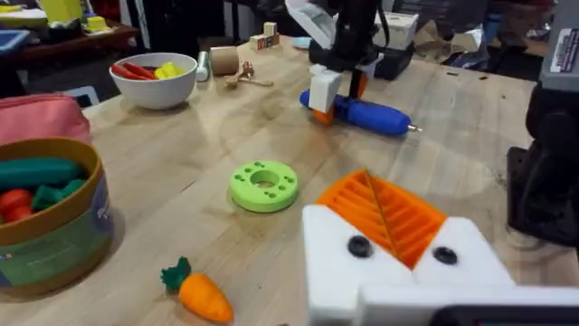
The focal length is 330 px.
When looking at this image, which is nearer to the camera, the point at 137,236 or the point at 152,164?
the point at 137,236

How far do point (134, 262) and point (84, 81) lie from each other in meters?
2.99

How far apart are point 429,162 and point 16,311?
0.52m

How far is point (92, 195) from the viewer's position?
0.29m

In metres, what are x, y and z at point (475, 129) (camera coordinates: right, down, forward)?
(0.341, -0.067, 0.596)

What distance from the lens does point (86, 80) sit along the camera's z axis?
281.1 cm

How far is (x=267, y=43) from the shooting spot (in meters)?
0.94

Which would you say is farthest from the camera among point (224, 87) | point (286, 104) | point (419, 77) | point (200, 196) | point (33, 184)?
point (419, 77)

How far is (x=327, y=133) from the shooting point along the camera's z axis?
56.4cm

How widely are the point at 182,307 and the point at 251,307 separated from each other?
0.06 meters

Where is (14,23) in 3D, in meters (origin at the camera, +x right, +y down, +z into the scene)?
(-1.076, -0.562, 1.304)

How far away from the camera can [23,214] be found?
1.022 feet

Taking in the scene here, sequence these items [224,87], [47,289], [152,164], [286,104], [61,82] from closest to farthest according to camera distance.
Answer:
[47,289] < [152,164] < [286,104] < [224,87] < [61,82]

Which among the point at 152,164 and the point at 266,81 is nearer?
the point at 152,164

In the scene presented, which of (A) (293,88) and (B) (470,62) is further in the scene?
(B) (470,62)

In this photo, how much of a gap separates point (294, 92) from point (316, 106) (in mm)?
175

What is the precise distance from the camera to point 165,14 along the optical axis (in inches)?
75.83

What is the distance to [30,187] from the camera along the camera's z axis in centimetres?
33.1

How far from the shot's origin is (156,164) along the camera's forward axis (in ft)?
1.56

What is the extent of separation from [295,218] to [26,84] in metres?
3.22

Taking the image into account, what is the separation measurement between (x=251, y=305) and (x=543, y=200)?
37.7 cm

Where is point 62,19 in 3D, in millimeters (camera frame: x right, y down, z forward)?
(-913, -597, 1342)

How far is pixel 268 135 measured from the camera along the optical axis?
0.55 metres
